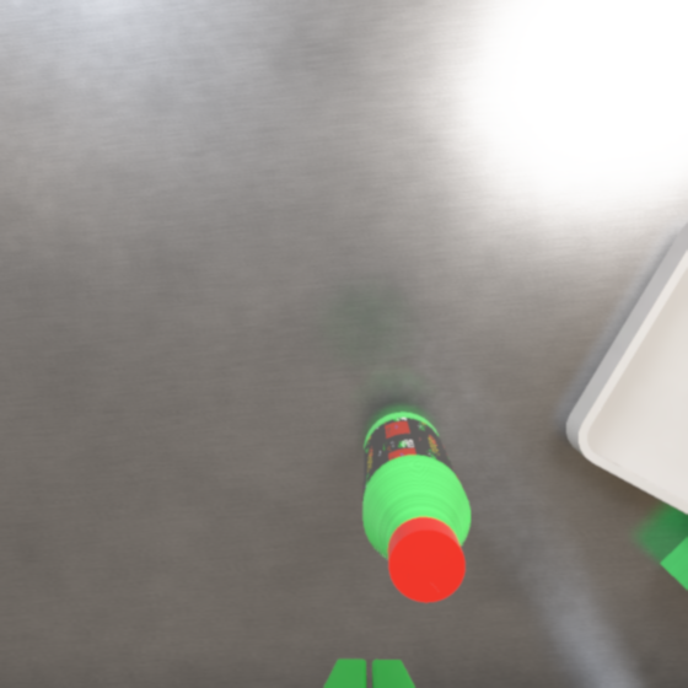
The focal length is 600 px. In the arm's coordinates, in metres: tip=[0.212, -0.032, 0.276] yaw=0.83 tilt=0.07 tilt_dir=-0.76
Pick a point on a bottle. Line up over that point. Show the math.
Bottle: pixel (414, 506)
Where the gripper would land: (367, 389)
Gap right in the image ≈ 0.020 m
Gap up in the image ≈ -0.026 m
Image right, in the arm's axes = (cos(yaw), sin(yaw)) = (cos(0.83), sin(0.83)) = (0.675, 0.738)
Image up, in the arm's axes = (-sin(yaw), cos(yaw)) = (-0.738, 0.675)
Move = gap right × image right + gap up × image up = 0.020 × (0.675, 0.738) + (-0.026) × (-0.738, 0.675) = (0.033, -0.003) m
Goal = tip + move = (0.212, -0.032) + (0.033, -0.003) = (0.245, -0.035) m
Distance to move = √(0.033² + (-0.003)²) = 0.033 m
Lined up already (within 0.02 m)? 0.033 ≥ 0.02, so no
